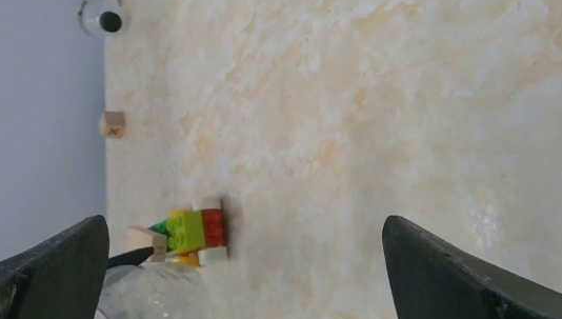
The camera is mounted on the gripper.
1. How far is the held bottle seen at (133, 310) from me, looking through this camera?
8.7 inches
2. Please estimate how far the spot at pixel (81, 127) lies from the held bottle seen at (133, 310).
26.2 inches
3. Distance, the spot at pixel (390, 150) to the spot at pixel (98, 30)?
22.3 inches
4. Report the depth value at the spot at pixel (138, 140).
25.1 inches
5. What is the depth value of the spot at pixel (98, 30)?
26.9 inches
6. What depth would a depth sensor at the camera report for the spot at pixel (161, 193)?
22.1 inches
